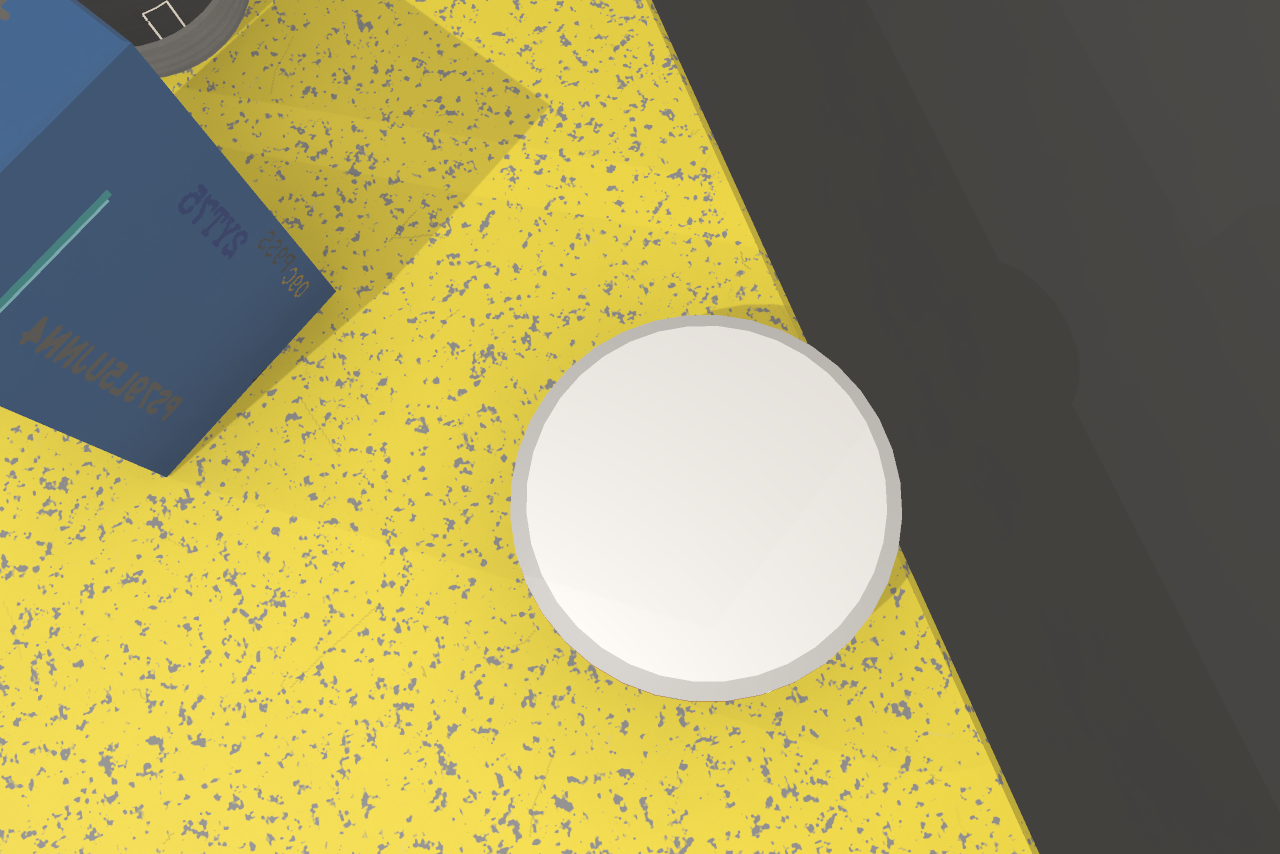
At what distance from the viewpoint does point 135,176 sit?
19.4cm

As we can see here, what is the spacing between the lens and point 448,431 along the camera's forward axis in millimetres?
273

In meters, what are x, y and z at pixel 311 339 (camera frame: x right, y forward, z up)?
(-0.084, 0.280, 0.022)

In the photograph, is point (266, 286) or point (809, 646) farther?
point (266, 286)

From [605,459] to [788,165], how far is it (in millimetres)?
717

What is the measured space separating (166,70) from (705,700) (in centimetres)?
22.1

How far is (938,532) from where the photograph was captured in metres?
0.884

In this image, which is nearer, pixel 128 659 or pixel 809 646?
pixel 809 646

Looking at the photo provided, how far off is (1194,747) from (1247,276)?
30.2 centimetres

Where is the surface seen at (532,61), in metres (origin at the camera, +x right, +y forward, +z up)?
(-0.029, 0.297, 0.100)

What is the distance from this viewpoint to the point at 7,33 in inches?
6.83

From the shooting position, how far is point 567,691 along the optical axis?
258mm

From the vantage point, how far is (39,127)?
0.170m

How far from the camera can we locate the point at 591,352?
244 mm

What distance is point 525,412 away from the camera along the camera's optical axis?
27.4cm

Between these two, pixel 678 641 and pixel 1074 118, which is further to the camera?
pixel 1074 118

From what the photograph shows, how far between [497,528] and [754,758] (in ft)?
0.269

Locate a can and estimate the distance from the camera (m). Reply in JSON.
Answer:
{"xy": [706, 508], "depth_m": 0.232}
